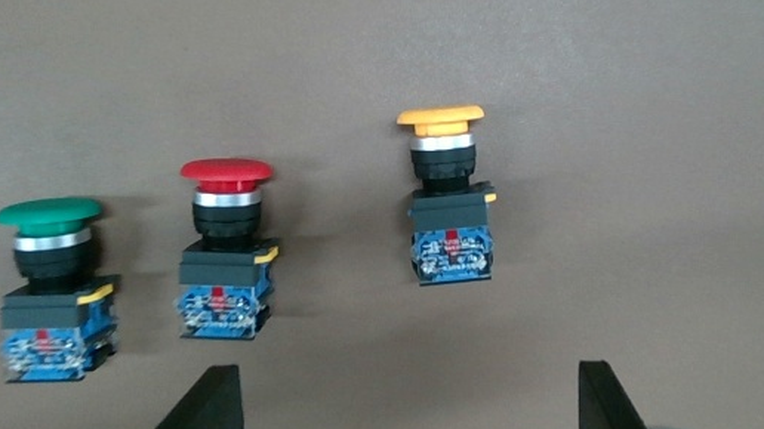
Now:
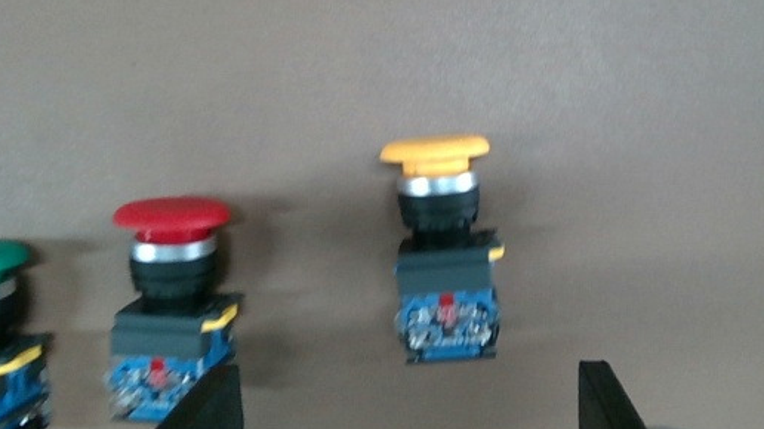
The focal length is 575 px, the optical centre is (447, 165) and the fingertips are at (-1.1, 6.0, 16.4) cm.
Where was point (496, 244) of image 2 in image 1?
[490, 191]
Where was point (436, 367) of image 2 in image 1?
[443, 288]
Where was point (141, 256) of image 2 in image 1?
[204, 202]
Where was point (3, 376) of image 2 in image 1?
[87, 305]
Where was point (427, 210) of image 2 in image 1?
[435, 163]
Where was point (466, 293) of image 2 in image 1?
[466, 229]
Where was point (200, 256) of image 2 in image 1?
[250, 204]
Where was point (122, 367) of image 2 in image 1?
[187, 295]
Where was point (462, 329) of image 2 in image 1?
[464, 257]
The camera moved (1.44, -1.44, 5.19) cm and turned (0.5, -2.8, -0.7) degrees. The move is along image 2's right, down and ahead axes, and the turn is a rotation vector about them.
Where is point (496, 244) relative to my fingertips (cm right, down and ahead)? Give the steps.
Same point in image 1: (490, 191)
Lens distortion: small
Corrected for the turn = (490, 191) rotated by (-0.5, 2.8, 0.7) degrees = (518, 197)
Parallax in y = 197 - 244 = -47 px
Pixels from centre = 197 - 165 = 32 px
Depth = (focal length * move down - pixels from centre * move ahead) / parallax = (575 * (-1.44) - 32 * 5.19) / (-47) = (-828 - 166.08) / (-47) = -994.08 / (-47) = 21.2 cm
Right of the camera = (x - centre x) * depth / focal length = (496 - 447) * 21.2 / 575 = 1.8 cm
Down from the camera = (y - centre y) * depth / focal length = (244 - 165) * 21.2 / 575 = 2.9 cm
From the fingertips = (right, down, depth) - fingertips = (1.8, 2.9, 21.2) - (-1.1, 6.0, 16.4) = (2.9, -3.1, 4.8) cm
Between the fingers? no
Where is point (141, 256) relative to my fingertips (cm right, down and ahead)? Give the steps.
Same point in image 1: (204, 202)
Lens distortion: small
Corrected for the turn = (204, 202) rotated by (-0.5, 2.8, 0.7) degrees = (236, 204)
Parallax in x = 236 - 141 = 95 px
Pixels from centre = 236 - 447 = -211 px
Depth = (focal length * move right - pixels from centre * move ahead) / parallax = (575 * 1.44 - (-211) * 5.19) / 95 = (828 - (-1095.09)) / 95 = 1923.09 / 95 = 20.2 cm
Right of the camera = (x - centre x) * depth / focal length = (141 - 447) * 20.2 / 575 = -10.7 cm
Down from the camera = (y - centre y) * depth / focal length = (256 - 165) * 20.2 / 575 = 3.2 cm
From the fingertips = (right, down, depth) - fingertips = (-10.7, 3.2, 20.2) - (-1.1, 6.0, 16.4) = (-9.6, -2.8, 3.8) cm
Between the fingers? no
